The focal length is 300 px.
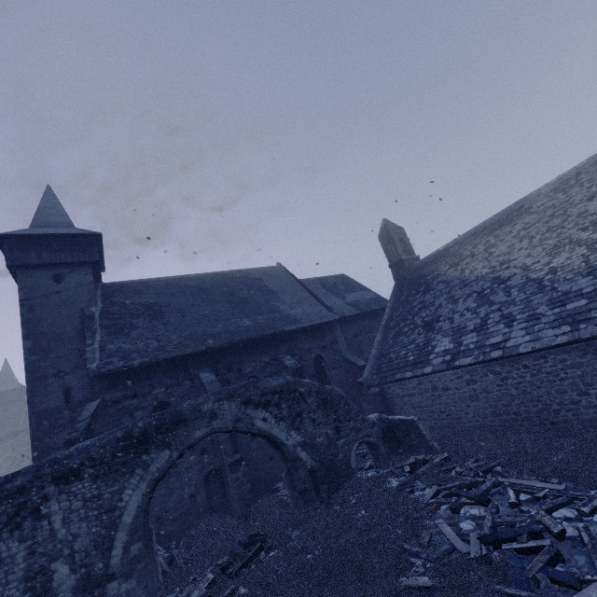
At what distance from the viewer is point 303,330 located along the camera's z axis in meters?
18.0

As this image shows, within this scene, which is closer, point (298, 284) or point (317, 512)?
point (317, 512)

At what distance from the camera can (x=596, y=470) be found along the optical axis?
6754 mm

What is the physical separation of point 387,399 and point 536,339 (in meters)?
7.71

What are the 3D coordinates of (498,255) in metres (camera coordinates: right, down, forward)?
(9.28, -2.01, 13.85)

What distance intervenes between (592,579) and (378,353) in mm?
12931

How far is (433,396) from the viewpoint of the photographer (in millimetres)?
13344

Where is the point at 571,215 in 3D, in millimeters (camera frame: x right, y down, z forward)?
(10733, -3247, 11742)

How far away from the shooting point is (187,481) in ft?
40.9

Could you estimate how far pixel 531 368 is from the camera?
396 inches

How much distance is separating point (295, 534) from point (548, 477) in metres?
6.99

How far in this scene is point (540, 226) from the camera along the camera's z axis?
12789 mm

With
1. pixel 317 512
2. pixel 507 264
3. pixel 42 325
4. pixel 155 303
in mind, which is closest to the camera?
pixel 317 512

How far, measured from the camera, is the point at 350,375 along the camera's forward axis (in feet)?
59.7

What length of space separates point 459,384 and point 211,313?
12.9 metres

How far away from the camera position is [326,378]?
1792 centimetres

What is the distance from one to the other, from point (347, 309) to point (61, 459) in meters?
16.7

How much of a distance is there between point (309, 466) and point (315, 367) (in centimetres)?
761

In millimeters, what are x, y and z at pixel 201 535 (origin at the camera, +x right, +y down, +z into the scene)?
(-3603, 8860, 11141)

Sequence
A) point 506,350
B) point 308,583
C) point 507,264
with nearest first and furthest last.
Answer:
1. point 308,583
2. point 506,350
3. point 507,264

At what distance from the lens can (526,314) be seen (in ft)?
35.2

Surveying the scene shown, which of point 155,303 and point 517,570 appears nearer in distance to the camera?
point 517,570

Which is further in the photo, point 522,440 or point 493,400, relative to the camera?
point 493,400
